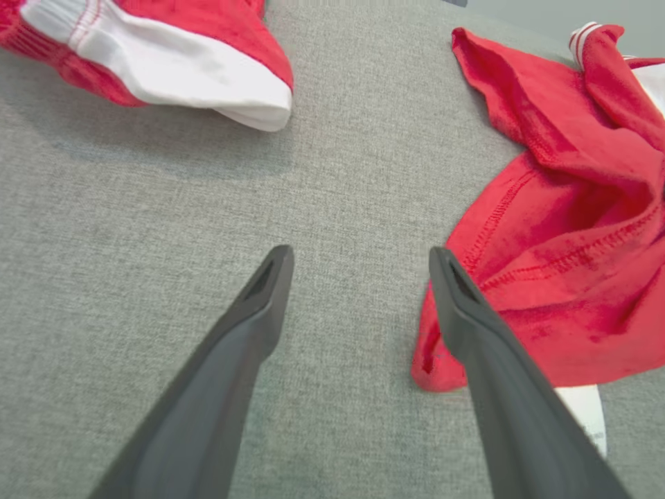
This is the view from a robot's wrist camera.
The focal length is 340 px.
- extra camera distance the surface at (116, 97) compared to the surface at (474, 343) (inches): 2.1
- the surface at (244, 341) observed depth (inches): 2.9
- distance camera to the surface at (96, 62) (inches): 4.6
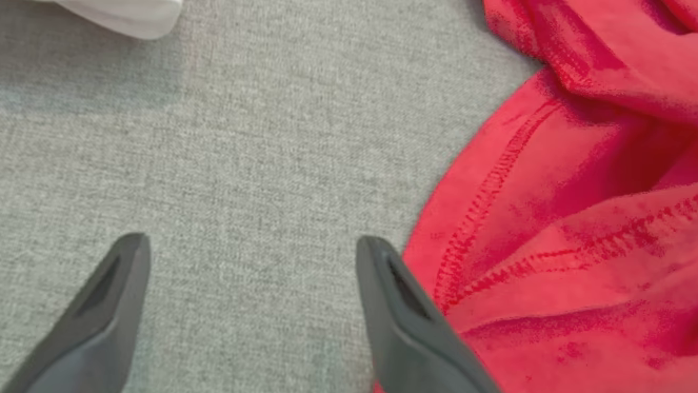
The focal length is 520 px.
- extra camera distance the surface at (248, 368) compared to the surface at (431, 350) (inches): 1.9
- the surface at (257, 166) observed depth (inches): 6.2
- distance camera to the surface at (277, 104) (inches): 6.7
